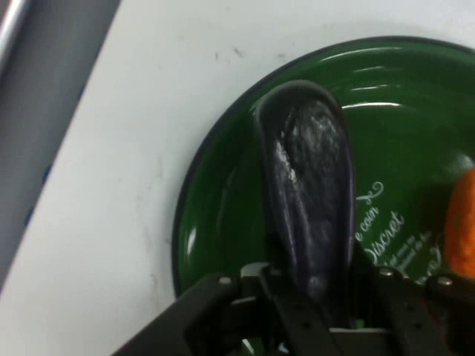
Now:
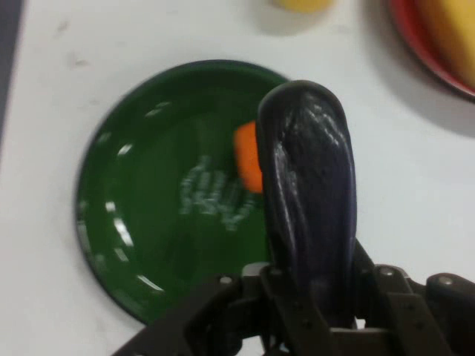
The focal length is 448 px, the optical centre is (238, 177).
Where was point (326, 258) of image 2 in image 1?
moved
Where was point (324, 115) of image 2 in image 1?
moved
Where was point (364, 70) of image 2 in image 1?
out of view
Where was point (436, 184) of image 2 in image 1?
out of view
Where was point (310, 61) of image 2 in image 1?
out of view
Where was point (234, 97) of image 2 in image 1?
[446, 109]
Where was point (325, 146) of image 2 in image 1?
moved
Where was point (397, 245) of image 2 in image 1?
out of view
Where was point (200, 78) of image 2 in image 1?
[404, 64]
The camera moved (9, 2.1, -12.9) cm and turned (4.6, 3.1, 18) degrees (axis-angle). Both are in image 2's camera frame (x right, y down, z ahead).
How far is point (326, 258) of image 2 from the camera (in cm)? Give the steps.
Match in image 1: it moved, so can't triangulate
Depth ≈ 15.2 cm
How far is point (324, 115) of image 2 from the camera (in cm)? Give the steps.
Match in image 1: it moved, so can't triangulate
Depth ≈ 15.7 cm
